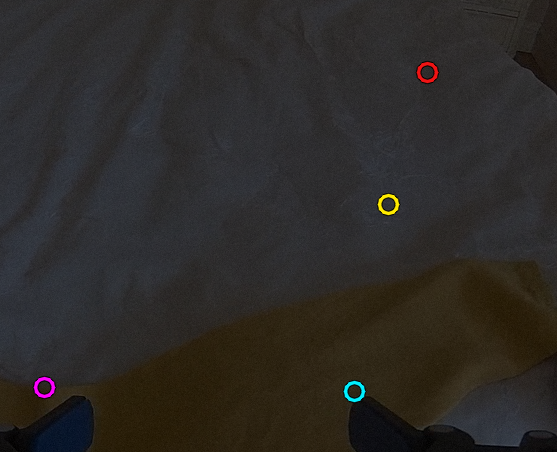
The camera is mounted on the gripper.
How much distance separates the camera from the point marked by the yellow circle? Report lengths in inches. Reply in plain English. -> I'd say 15 inches.
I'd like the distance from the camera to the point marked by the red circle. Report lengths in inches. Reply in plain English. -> Depth: 20 inches.
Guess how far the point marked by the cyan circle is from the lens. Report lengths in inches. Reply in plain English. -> Roughly 9 inches from the viewpoint.
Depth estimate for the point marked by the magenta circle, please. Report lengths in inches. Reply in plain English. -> The depth is 11 inches.
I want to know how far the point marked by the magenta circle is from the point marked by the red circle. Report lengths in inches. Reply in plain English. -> Best guess: 21 inches.
